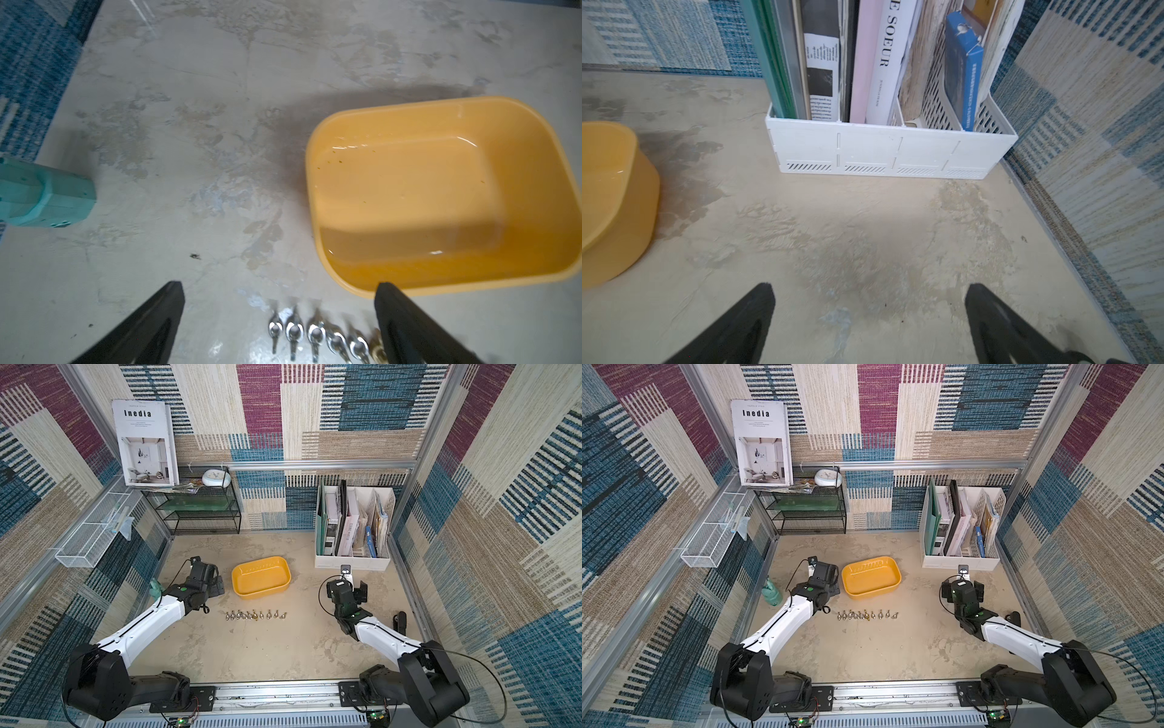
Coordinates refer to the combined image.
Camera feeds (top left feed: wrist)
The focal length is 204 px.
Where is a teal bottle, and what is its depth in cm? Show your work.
Position in the image: (47, 192)
Edge pixels: (46, 227), (48, 166)
Apparent size = sqrt((48 - 46)**2 + (227 - 166)**2) = 61 px
True size ~ 6.2 cm
Depth = focal length * true size / apparent size = 204 * 6.2 / 61 = 20.7 cm
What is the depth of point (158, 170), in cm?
26.3
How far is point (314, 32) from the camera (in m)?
0.303
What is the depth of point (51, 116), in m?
0.281
